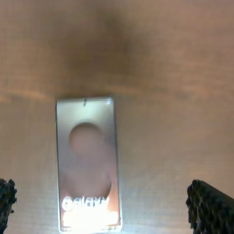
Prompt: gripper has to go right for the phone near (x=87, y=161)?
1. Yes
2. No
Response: 2.

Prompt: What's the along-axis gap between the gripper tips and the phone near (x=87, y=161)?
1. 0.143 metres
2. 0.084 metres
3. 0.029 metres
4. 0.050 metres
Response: 1.

